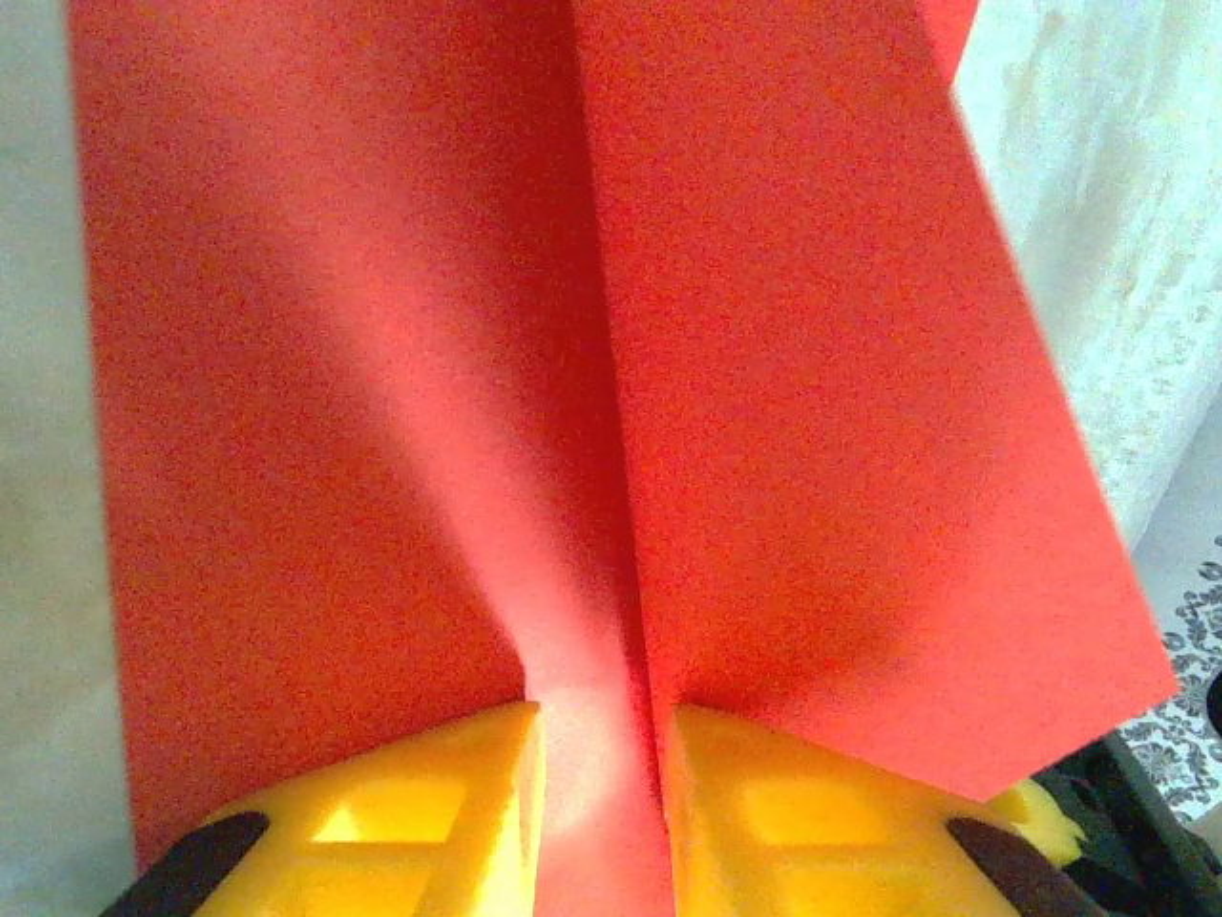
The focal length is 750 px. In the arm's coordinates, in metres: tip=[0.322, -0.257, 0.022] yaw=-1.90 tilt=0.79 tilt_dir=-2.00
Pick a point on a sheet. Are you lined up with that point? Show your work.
Sheet: at (384, 383)
Spot straight below the gripper: (577, 717)
Gap right in the image: about -0.019 m
Gap up in the image: about 0.052 m
Image right, in the arm's axes = (cos(yaw), sin(yaw)) = (cos(-1.90), sin(-1.90)) = (-0.323, -0.946)
Image up, in the arm's axes = (-sin(yaw), cos(yaw)) = (0.946, -0.323)
Move = gap right * image right + gap up * image up = -0.019 * (-0.323, -0.946) + 0.052 * (0.946, -0.323) = (0.055, 0.001) m
Goal = tip + move = (0.322, -0.257) + (0.055, 0.001) = (0.377, -0.256) m
Length of the move = sqrt(0.055^2 + 0.001^2) = 0.055 m
Lined up (within 0.02 m)? 0.055 >= 0.02, so no
